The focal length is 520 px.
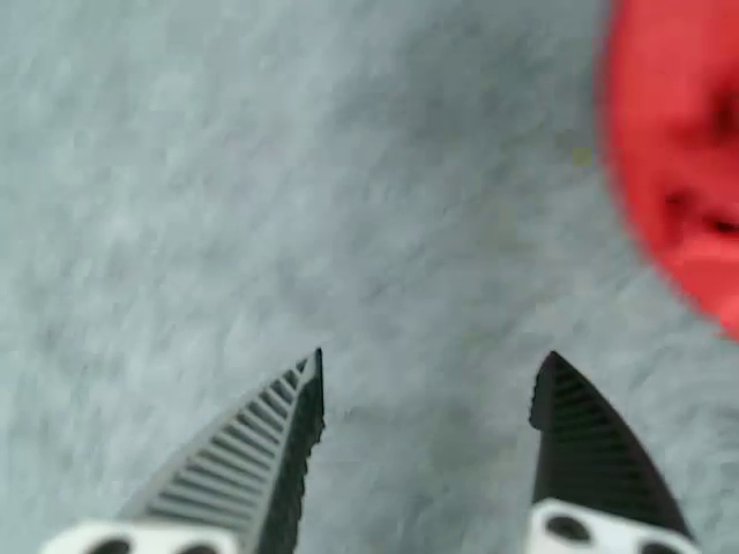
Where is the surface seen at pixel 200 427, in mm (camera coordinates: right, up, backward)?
(-73, -66, -229)

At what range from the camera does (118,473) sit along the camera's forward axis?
0.232 meters

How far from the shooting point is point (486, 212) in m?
0.217

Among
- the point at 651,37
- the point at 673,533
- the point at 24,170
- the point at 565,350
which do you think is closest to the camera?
the point at 673,533

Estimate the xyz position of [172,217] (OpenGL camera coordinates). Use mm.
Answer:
(-79, 25, -211)

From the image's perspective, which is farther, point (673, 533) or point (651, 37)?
point (651, 37)

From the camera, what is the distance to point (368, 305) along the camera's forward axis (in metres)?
0.223

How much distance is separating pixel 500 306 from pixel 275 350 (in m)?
0.099

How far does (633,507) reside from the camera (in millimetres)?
79

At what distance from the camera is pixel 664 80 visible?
0.606 ft

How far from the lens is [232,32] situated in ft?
0.651

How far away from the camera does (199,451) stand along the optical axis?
0.302 ft

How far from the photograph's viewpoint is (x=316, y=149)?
20.8 centimetres

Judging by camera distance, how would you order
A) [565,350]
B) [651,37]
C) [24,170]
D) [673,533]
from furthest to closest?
1. [565,350]
2. [24,170]
3. [651,37]
4. [673,533]

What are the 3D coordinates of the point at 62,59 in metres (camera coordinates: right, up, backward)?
(-0.115, 0.083, -0.197)

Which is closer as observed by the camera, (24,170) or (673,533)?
(673,533)

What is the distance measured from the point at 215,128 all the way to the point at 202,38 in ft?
0.108

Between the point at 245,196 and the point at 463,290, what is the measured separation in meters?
0.099

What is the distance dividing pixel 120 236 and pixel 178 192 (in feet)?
0.098

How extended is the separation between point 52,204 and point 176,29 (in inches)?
3.32

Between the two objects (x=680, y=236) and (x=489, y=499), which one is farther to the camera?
(x=489, y=499)

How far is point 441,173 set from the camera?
0.212m

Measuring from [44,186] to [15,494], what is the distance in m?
0.138
